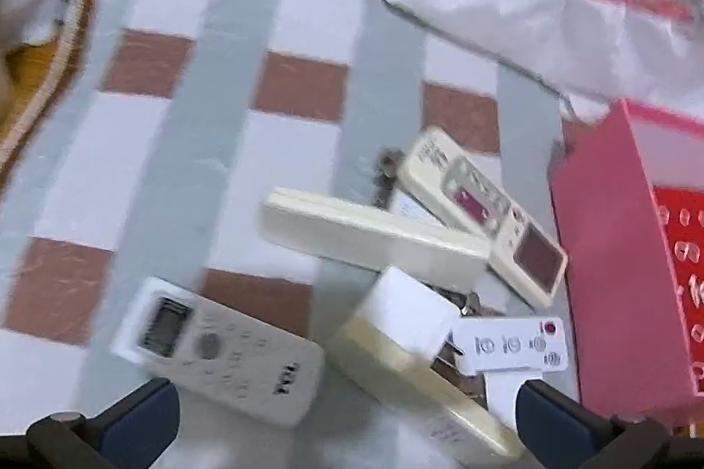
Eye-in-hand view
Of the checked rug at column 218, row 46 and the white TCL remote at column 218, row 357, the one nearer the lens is the white TCL remote.
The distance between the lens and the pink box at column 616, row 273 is 323 mm.
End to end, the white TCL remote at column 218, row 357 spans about 124 mm.
